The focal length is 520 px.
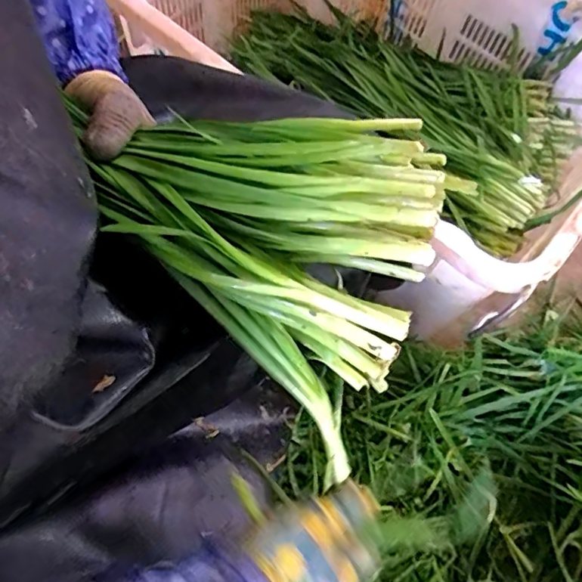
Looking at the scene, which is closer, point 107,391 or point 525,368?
point 107,391

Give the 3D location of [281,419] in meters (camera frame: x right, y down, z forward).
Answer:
(-0.010, 0.139, 0.566)

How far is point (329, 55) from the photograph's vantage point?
2.638 ft

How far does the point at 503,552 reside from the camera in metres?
0.662

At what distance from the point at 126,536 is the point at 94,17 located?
36.5cm

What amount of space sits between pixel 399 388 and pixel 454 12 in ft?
1.894

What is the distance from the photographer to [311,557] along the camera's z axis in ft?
0.947

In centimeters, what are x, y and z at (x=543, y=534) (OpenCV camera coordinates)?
(31.3, 30.2, 64.8)

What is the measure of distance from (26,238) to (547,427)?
26.06 inches

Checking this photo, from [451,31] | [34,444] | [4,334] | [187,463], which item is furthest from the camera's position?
[451,31]

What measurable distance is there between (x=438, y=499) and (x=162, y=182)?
567mm

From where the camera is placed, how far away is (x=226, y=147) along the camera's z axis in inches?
12.58

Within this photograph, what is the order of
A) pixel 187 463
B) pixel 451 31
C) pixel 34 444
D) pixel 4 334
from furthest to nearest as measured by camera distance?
pixel 451 31 > pixel 187 463 > pixel 34 444 > pixel 4 334

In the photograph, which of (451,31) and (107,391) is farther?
(451,31)

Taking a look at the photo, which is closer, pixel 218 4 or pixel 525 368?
pixel 525 368

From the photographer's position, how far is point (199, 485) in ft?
1.401

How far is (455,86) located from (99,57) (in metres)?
0.565

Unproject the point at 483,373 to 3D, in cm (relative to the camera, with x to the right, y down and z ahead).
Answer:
(27.3, 11.6, 74.2)

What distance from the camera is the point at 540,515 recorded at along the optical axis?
65.7 centimetres

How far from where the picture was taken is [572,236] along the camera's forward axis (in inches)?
21.13

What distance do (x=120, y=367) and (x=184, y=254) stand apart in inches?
3.24

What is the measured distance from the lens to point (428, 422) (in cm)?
71.5

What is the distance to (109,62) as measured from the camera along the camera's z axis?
38.2cm
